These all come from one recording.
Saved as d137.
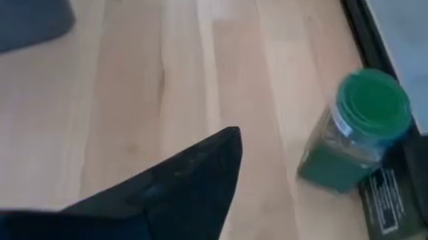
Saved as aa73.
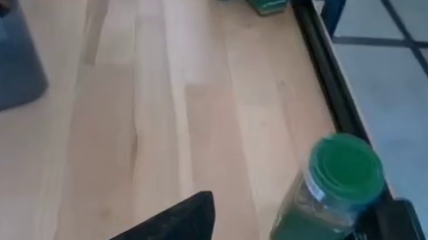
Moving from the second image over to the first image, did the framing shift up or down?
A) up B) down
B
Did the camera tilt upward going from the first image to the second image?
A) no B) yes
B
